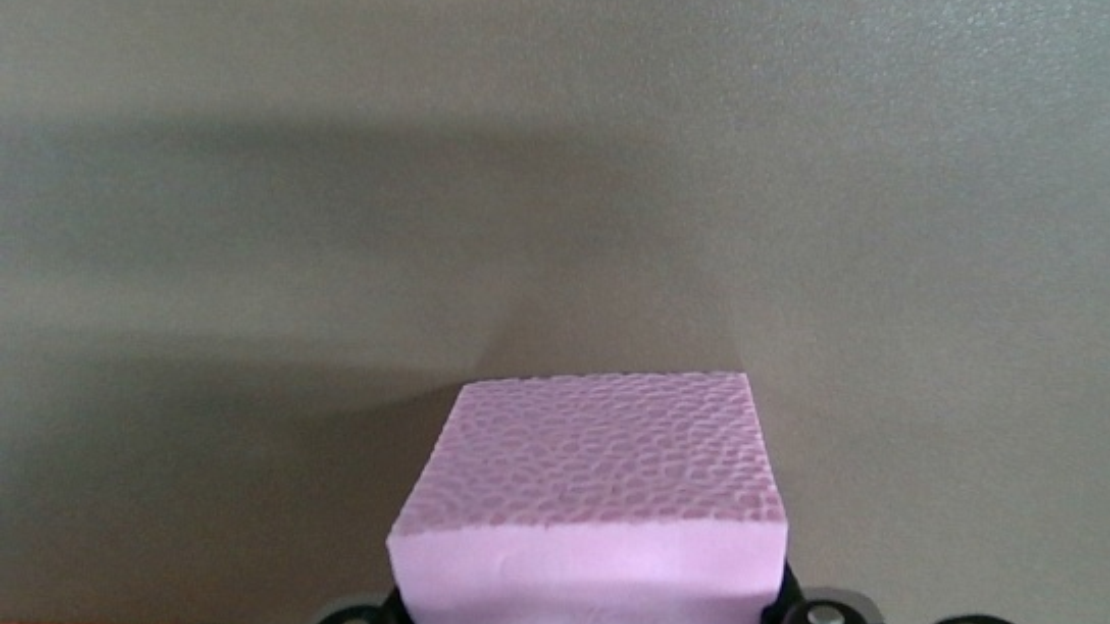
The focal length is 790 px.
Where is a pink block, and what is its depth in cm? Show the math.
Location: (586, 539)
Opposite edges: (392, 558), (782, 558)
Span in pixels = 782 - 392 = 390 px
True span ≈ 5.6 cm
Depth = focal length · true span / span in pixels = 790 · 5.6 / 390 = 11.3 cm
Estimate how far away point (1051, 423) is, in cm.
17.4
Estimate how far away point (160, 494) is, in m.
0.176
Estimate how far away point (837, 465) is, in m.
0.175
